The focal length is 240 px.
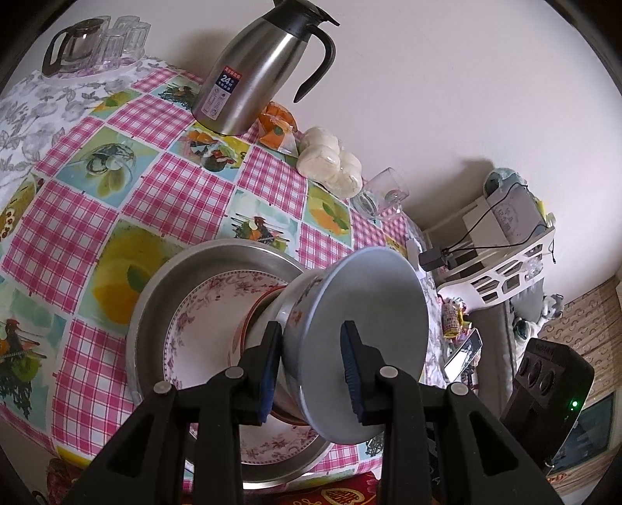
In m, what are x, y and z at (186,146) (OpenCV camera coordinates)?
(-0.186, -0.182, 0.289)

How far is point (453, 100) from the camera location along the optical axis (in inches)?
16.86

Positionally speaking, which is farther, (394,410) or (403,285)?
(403,285)

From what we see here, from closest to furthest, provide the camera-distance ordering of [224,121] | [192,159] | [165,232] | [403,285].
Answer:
[403,285] < [165,232] < [192,159] < [224,121]

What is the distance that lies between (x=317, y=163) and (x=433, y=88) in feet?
1.285

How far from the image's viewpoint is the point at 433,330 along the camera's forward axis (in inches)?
22.19

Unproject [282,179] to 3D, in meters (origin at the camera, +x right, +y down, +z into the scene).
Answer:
(-0.049, -0.153, 0.396)

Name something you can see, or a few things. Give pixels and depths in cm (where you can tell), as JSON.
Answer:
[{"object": "round metal basin", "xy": [163, 287], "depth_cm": 15.5}, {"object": "white flowered bowl", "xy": [295, 307]}, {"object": "pink-flowered plate", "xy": [202, 318], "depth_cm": 18.9}]

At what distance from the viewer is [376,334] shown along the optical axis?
161 millimetres

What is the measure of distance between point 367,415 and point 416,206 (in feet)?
2.694

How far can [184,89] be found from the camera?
328 millimetres

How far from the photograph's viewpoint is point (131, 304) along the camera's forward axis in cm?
18.1

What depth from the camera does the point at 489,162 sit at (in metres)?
0.568

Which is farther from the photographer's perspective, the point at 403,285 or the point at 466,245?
the point at 466,245

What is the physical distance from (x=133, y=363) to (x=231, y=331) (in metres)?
0.099

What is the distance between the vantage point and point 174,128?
285 millimetres

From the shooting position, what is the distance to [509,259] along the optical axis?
0.528m

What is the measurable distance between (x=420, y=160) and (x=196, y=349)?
71.7 cm
